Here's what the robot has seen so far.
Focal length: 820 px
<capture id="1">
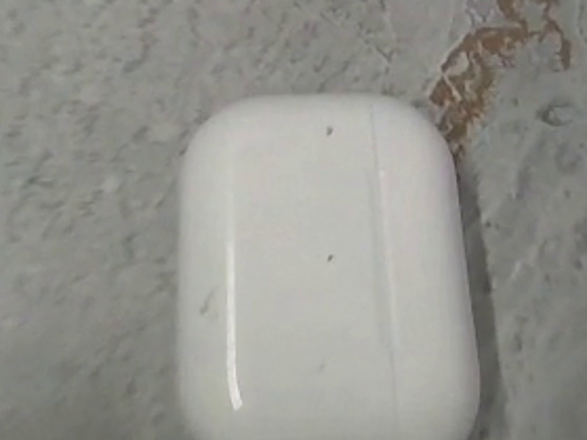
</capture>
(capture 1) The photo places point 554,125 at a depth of 15 cm.
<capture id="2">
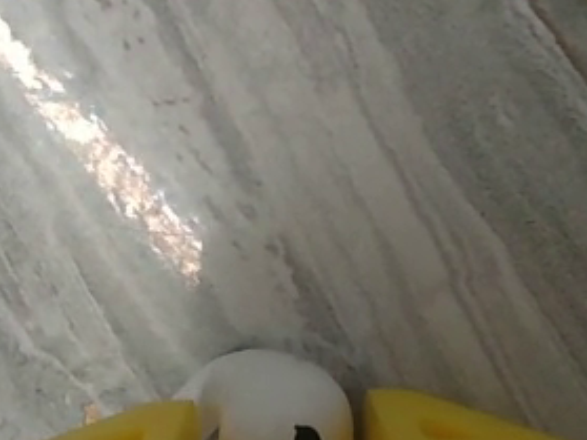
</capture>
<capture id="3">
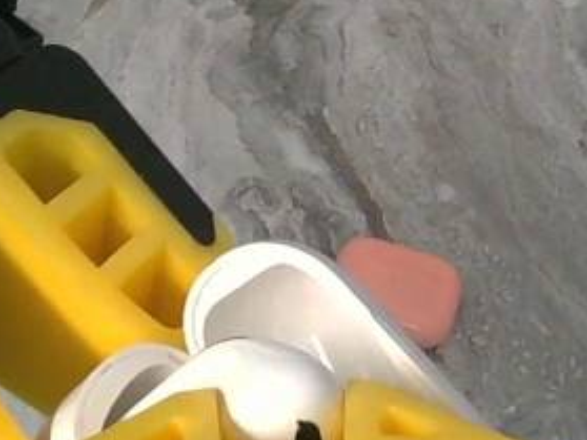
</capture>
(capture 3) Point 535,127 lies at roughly 45 cm from the camera.
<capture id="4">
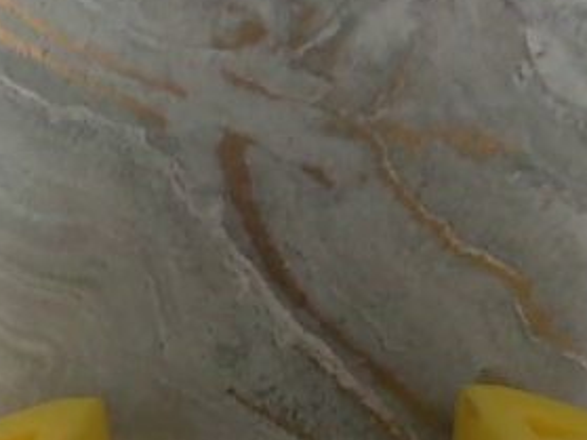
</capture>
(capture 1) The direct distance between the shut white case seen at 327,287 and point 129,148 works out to 5 cm.
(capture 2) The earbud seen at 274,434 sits 9 cm from the camera.
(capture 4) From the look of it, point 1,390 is 9 cm from the camera.
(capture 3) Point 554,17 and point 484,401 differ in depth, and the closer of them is point 484,401.
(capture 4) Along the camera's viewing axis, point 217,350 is 9 cm out.
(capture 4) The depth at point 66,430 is 8 cm.
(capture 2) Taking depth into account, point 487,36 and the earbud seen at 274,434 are 5 cm apart.
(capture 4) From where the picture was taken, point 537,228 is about 9 cm away.
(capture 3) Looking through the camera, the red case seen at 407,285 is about 38 cm away.
